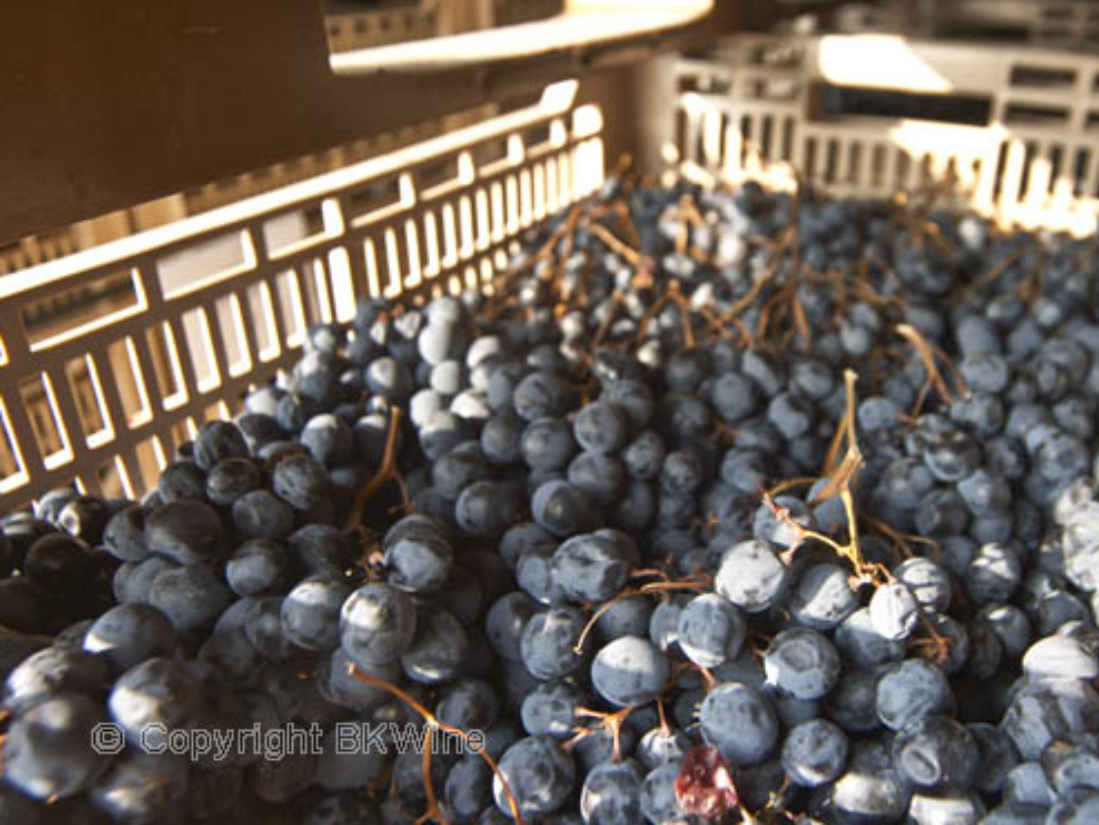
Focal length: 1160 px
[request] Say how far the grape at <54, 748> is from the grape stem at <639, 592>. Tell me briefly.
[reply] Straight line: 4 inches.
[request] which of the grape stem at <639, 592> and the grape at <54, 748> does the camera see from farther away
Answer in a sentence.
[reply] That's the grape stem.
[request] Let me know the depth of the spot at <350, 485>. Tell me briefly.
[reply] Looks like 9 inches.
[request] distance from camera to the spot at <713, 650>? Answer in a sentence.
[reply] The camera is 7 inches from the spot at <713, 650>.
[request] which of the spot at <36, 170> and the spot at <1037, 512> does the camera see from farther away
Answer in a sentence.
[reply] The spot at <1037, 512> sits farther back.
